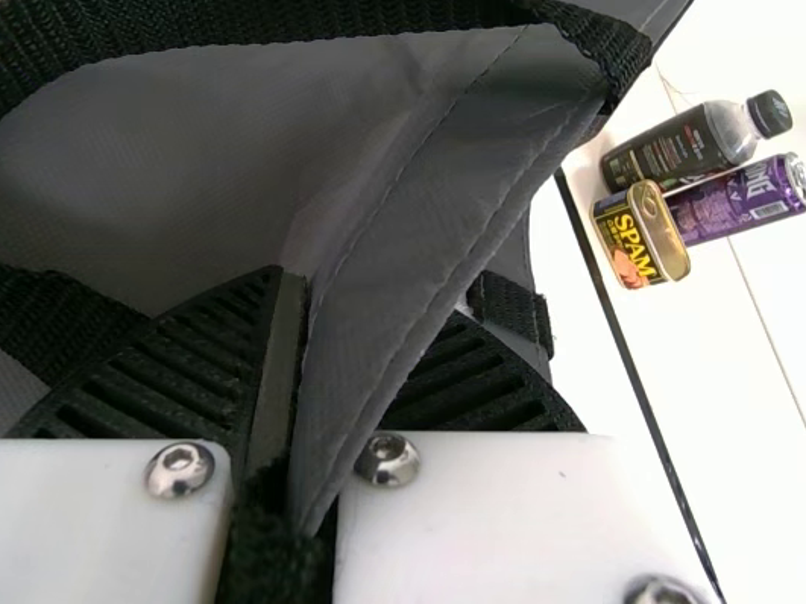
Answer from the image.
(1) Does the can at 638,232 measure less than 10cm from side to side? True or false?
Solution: True
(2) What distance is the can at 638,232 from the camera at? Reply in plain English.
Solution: The can at 638,232 lies at roughly 55.5cm from the camera.
